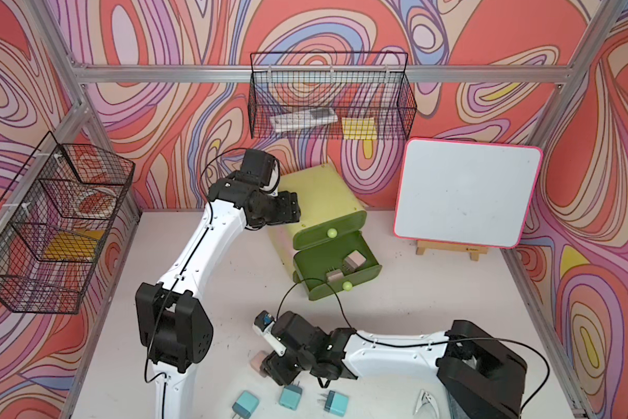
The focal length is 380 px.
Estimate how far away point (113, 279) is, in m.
1.112
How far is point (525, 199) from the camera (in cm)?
101.9
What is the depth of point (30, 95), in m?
0.787
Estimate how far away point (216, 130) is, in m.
1.050
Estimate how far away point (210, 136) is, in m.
1.066
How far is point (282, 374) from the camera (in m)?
0.769
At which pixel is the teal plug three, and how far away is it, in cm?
(336, 403), 84.1 cm
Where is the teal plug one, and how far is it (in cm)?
(245, 404), 83.1 cm
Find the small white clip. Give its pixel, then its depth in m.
(425, 397), 0.839 m
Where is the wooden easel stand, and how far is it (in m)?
(422, 246), 1.085 m
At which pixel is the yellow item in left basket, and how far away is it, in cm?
(66, 245), 72.8 cm
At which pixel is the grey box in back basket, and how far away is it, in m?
(297, 120), 0.908 m
